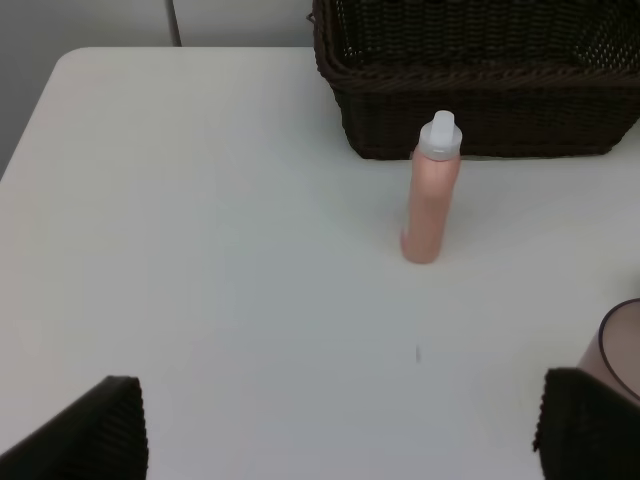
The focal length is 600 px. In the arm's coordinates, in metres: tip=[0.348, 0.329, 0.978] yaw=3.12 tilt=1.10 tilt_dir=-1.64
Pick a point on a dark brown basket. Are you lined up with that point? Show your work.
Dark brown basket: pixel (536, 77)
Spot straight below the gripper: below the picture
Offset right in the picture: about 0.170 m
Offset up in the picture: about 0.331 m
Picture right, in the arm's axes = (cos(yaw), sin(yaw)) = (cos(3.12), sin(3.12)) = (-1.000, 0.022)
Picture up, in the arm's axes = (-sin(yaw), cos(yaw)) = (-0.022, -1.000)
Move = offset right * picture right + offset up * picture up = 0.170 * (-1.000, 0.022) + 0.331 * (-0.022, -1.000) = (-0.177, -0.327) m
New position = tip + move = (0.348, 0.329) + (-0.177, -0.327) = (0.171, 0.002) m
Distance to move = sqrt((-0.177)^2 + (-0.327)^2) = 0.372 m
Lined up (within 0.02 m)? 0.372 >= 0.02, so no
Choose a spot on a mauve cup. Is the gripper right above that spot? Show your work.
Mauve cup: pixel (612, 355)
Spot straight below the gripper: below the picture
Offset right in the picture: about 0.163 m
Offset up in the picture: about 0.105 m
Picture right, in the arm's axes = (cos(yaw), sin(yaw)) = (cos(3.12), sin(3.12)) = (-1.000, 0.022)
Picture up, in the arm's axes = (-sin(yaw), cos(yaw)) = (-0.022, -1.000)
Move = offset right * picture right + offset up * picture up = 0.163 * (-1.000, 0.022) + 0.105 * (-0.022, -1.000) = (-0.165, -0.101) m
New position = tip + move = (0.348, 0.329) + (-0.165, -0.101) = (0.183, 0.228) m
Distance to move = sqrt((-0.165)^2 + (-0.101)^2) = 0.193 m
Lined up (within 0.02 m)? 0.193 >= 0.02, so no
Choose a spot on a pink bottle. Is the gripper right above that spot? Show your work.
Pink bottle: pixel (436, 155)
Spot straight below the gripper: below the picture
Offset right in the picture: about 0.083 m
Offset up in the picture: about 0.238 m
Picture right, in the arm's axes = (cos(yaw), sin(yaw)) = (cos(3.12), sin(3.12)) = (-1.000, 0.022)
Picture up, in the arm's axes = (-sin(yaw), cos(yaw)) = (-0.022, -1.000)
Move = offset right * picture right + offset up * picture up = 0.083 * (-1.000, 0.022) + 0.238 * (-0.022, -1.000) = (-0.088, -0.236) m
New position = tip + move = (0.348, 0.329) + (-0.088, -0.236) = (0.260, 0.093) m
Distance to move = sqrt((-0.088)^2 + (-0.236)^2) = 0.252 m
Lined up (within 0.02 m)? 0.252 >= 0.02, so no
